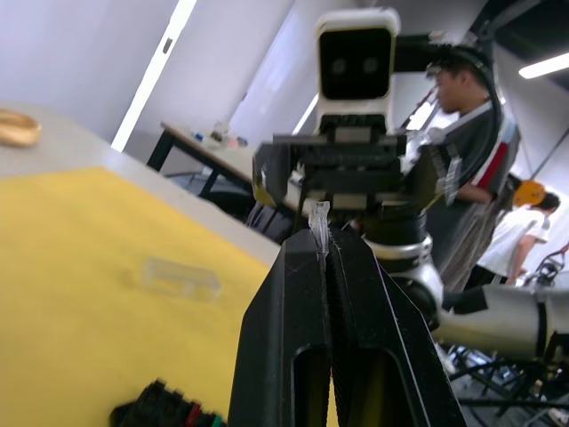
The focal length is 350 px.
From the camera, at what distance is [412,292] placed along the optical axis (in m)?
0.365

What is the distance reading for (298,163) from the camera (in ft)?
0.681

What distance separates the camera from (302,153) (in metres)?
0.204

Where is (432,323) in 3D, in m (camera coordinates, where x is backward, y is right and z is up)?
(-0.377, 0.157, -0.119)

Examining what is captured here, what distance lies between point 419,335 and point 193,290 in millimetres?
382

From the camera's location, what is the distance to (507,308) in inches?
13.63

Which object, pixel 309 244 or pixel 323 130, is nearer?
pixel 309 244

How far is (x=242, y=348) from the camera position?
0.062m

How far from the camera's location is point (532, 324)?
1.084 ft

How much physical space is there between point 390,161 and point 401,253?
16.1cm

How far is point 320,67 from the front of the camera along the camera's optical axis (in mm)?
198

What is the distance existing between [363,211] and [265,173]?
0.069 m

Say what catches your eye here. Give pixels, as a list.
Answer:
- transparent rectangular cover (180,277)

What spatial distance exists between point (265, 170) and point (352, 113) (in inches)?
2.81

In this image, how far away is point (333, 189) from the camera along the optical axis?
0.204m

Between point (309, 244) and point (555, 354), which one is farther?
point (555, 354)

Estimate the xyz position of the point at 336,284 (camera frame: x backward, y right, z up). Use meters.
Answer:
(-0.070, 0.010, -0.014)
